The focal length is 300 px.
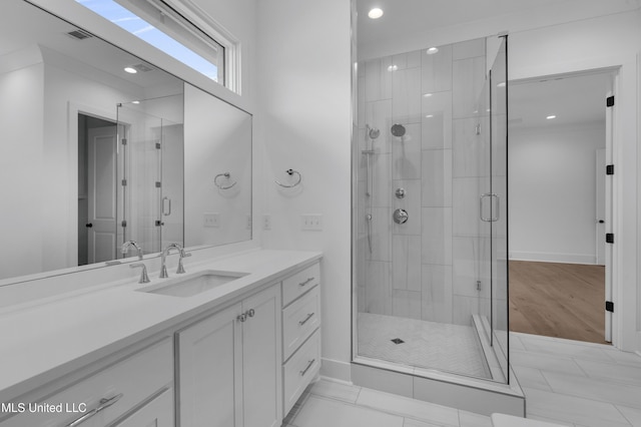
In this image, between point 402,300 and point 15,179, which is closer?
point 15,179

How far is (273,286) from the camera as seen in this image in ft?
4.90

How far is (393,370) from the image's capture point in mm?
1972

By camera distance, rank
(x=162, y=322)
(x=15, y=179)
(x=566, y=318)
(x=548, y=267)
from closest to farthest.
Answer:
(x=162, y=322) < (x=15, y=179) < (x=566, y=318) < (x=548, y=267)

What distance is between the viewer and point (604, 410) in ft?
5.86

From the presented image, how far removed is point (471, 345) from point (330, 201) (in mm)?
1505

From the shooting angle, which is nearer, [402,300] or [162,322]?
[162,322]

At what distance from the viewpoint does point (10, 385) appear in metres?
0.54

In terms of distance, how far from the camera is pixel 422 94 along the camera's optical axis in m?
2.38

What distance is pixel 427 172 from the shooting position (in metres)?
2.40

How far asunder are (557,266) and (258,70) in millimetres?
6499

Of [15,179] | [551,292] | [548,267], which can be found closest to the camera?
[15,179]

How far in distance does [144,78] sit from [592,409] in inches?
125

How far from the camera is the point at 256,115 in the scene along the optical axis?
94.3 inches

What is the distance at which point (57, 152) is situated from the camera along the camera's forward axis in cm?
114

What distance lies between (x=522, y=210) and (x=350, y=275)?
595cm

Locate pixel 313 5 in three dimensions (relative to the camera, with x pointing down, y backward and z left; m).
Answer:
(-1.57, -2.23, 0.05)

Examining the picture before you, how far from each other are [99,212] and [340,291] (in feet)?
4.96

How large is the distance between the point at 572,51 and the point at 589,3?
1.39 feet

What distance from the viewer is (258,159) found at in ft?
7.80

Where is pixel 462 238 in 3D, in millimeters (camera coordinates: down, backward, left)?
(196, -2361, -1134)

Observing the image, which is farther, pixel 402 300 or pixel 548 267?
pixel 548 267

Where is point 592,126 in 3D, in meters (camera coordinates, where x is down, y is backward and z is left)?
(-1.69, -5.76, -5.31)
